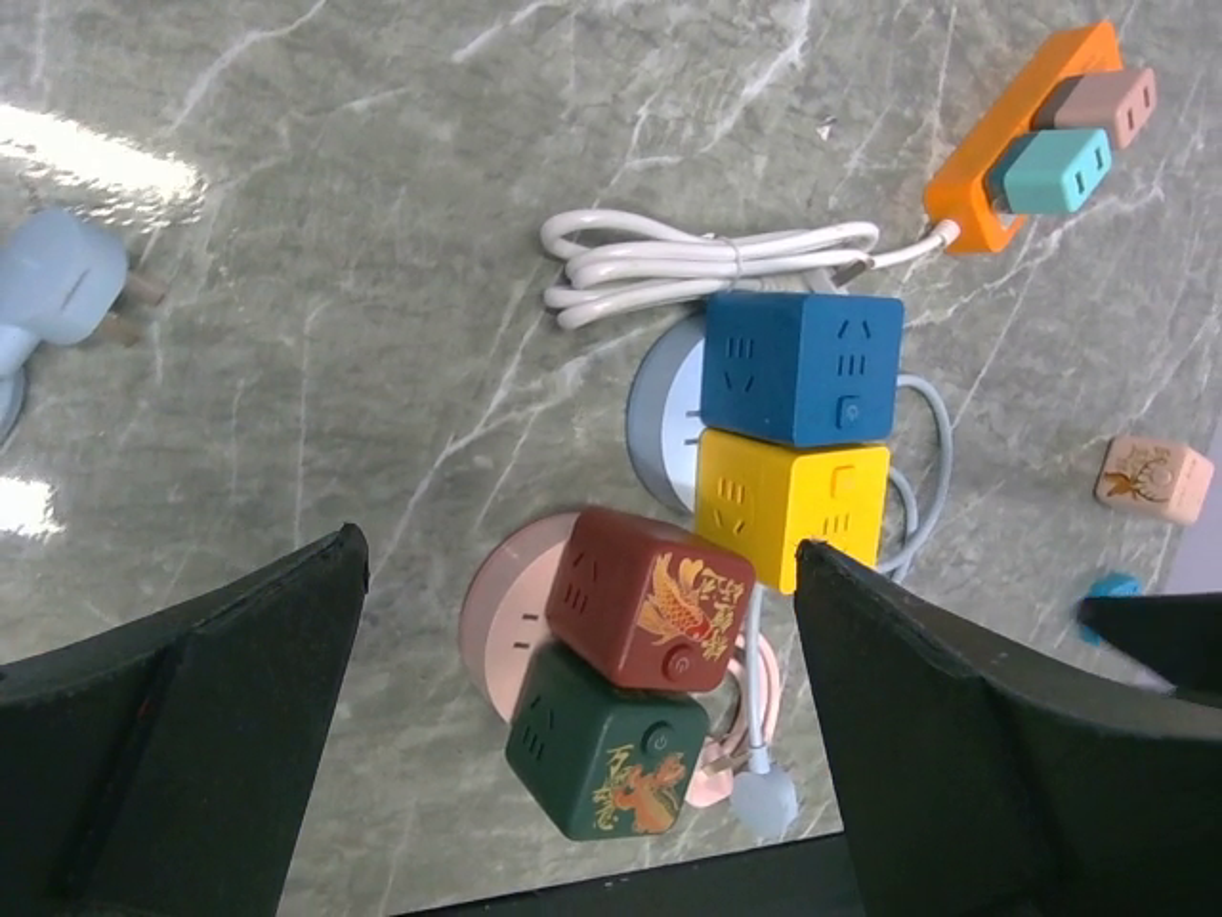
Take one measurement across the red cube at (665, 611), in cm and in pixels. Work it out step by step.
Real size ≈ 7.5 cm
Endpoints: (557, 577), (737, 634)
Apparent size = √((737 − 557)² + (634 − 577)²) = 189 px
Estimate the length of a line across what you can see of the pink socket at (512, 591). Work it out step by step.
Real size ≈ 7.5 cm
Endpoints: (488, 699), (527, 526)
Apparent size = √((527 − 488)² + (699 − 526)²) = 177 px
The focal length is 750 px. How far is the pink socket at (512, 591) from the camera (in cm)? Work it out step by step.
Depth = focal length × real size / apparent size = 750 × 7.5 / 177 = 31.8 cm
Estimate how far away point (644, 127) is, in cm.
32.5
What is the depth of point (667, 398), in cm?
33.0
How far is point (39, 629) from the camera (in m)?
0.25
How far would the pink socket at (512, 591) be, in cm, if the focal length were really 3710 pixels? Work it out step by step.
Depth = focal length × real size / apparent size = 3710 × 7.5 / 177 = 157.2 cm
